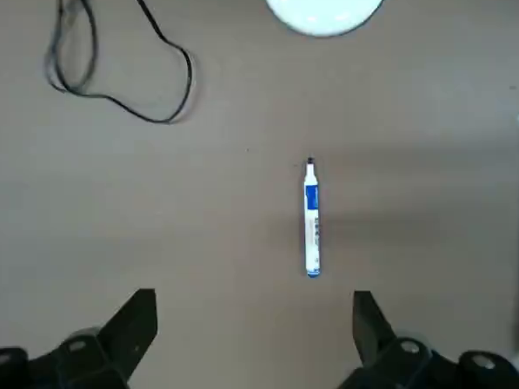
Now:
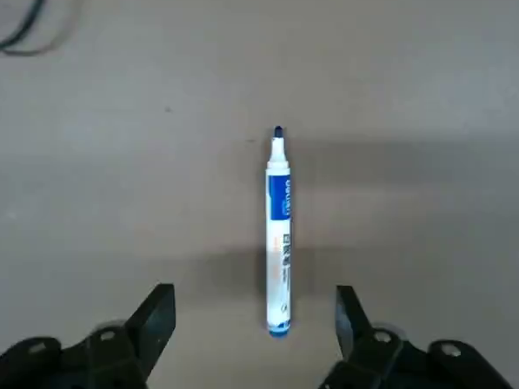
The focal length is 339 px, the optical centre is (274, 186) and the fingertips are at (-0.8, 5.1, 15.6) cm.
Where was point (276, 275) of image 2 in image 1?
[311, 241]
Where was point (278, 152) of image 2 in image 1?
[310, 172]
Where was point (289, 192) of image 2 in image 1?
[317, 194]
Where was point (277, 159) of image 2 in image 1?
[310, 176]
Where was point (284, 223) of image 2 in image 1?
[315, 211]
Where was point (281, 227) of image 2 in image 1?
[313, 214]
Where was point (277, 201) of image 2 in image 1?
[310, 199]
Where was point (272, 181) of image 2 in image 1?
[307, 188]
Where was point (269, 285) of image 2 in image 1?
[306, 246]
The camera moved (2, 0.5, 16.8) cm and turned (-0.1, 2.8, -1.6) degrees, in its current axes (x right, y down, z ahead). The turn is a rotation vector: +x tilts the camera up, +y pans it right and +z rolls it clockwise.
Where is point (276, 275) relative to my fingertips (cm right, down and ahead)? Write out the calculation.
Match in image 1: (311, 241)
Lens distortion: small
With the camera's turn undone = (311, 241) rotated by (0.1, -2.8, 1.6) degrees = (293, 241)
Shift in y = 241 - 275 = -34 px
Pixels from centre = 241 - 186 = 55 px
Depth = (focal length · move down - pixels from centre · move ahead) / shift = (339 · 0.5 - 55 · 16.8) / (-34) = (169.5 - 924) / (-34) = -754.5 / (-34) = 22.2 cm
Right of the camera = (x - centre x) · depth / focal length = (276 - 274) · 22.2 / 339 = 0.1 cm
Down from the camera = (y - centre y) · depth / focal length = (275 - 186) · 22.2 / 339 = 5.8 cm
From the fingertips = (right, down, depth) - fingertips = (0.1, 5.8, 22.2) - (-0.8, 5.1, 15.6) = (0.9, 0.7, 6.6) cm
Between the fingers? no
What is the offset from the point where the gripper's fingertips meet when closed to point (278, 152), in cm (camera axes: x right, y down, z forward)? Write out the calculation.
Match in image 1: (310, 172)
Lens distortion: small
With the camera's turn undone = (310, 172) rotated by (0.1, -2.8, 1.6) degrees = (294, 172)
Shift in y = 172 - 152 = 20 px
Pixels from centre = 172 - 186 = -14 px
Depth = (focal length · move down - pixels from centre · move ahead) / shift = (339 · 0.5 - (-14) · 16.8) / 20 = (169.5 - (-235.2)) / 20 = 404.7 / 20 = 20.2 cm
Right of the camera = (x - centre x) · depth / focal length = (278 - 274) · 20.2 / 339 = 0.2 cm
Down from the camera = (y - centre y) · depth / focal length = (152 - 186) · 20.2 / 339 = -2.0 cm
From the fingertips = (right, down, depth) - fingertips = (0.2, -2.0, 20.2) - (-0.8, 5.1, 15.6) = (1.0, -7.1, 4.6) cm
Between the fingers? no
